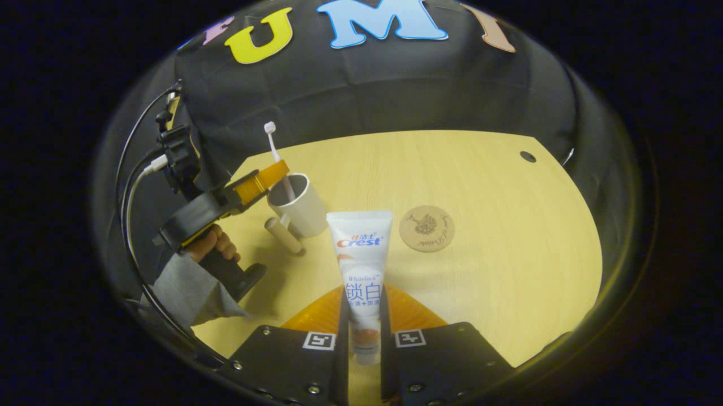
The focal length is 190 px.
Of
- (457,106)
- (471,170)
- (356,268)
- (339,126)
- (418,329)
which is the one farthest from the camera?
(339,126)

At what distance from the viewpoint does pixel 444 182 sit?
0.370 metres

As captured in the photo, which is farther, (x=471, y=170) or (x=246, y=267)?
(x=471, y=170)

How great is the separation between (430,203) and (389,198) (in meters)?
0.083

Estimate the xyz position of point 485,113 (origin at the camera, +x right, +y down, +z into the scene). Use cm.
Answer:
(41.7, -36.7, 43.4)

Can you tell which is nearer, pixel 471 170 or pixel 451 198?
pixel 451 198

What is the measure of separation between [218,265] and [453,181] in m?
0.457

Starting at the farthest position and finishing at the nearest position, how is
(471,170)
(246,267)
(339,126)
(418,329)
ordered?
(339,126)
(471,170)
(246,267)
(418,329)

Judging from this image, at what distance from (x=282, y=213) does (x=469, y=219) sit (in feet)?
1.067

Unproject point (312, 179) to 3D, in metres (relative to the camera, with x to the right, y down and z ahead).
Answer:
(-0.133, -0.085, 0.454)

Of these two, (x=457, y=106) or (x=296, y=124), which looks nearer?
(x=457, y=106)

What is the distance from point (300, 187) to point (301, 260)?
0.152 meters

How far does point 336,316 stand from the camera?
9.2 centimetres

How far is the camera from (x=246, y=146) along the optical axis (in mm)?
710

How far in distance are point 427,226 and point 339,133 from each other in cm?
52.4

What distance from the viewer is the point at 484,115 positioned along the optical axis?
0.443 meters

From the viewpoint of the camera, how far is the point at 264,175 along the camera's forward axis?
0.206m

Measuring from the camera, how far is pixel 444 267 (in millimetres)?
253

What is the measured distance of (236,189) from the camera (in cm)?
16.6

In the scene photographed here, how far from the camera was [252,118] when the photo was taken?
23.03 inches

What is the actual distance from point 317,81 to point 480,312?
79.3cm

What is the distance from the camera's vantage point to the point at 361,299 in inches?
4.63

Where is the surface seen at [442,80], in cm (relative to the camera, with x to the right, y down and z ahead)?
(24.4, -44.4, 38.6)
